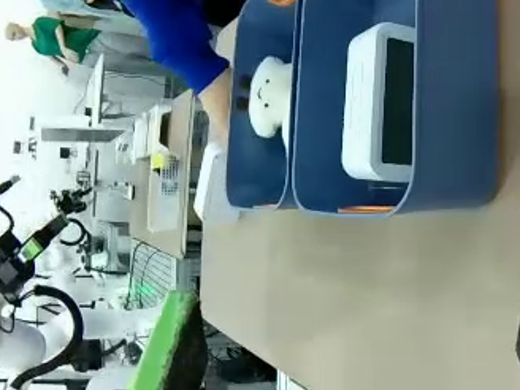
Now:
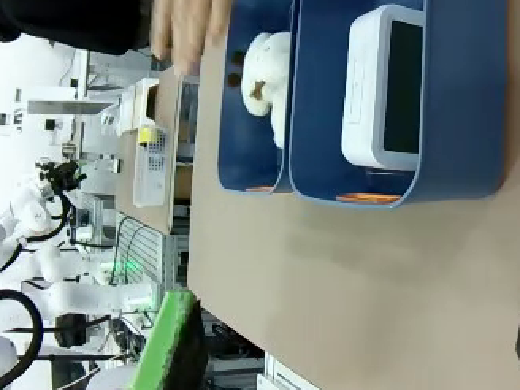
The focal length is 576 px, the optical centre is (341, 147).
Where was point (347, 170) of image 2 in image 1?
[349, 184]
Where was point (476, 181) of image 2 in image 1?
[470, 191]
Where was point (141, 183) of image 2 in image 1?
[155, 208]
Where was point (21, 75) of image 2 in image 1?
[35, 104]
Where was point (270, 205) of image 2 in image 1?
[276, 221]
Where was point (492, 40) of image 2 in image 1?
[483, 54]
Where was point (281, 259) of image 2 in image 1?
[289, 276]
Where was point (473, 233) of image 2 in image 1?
[470, 243]
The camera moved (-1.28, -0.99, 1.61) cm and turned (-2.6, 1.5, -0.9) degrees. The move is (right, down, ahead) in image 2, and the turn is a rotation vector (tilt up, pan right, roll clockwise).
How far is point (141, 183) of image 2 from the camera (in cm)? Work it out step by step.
Match in image 1: (155, 208)
Lens distortion: too large to triangulate
Depth ~ 214.1 cm
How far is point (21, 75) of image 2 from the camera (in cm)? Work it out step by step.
Match in image 1: (35, 104)
Lens distortion: too large to triangulate
Depth ~ 364.4 cm
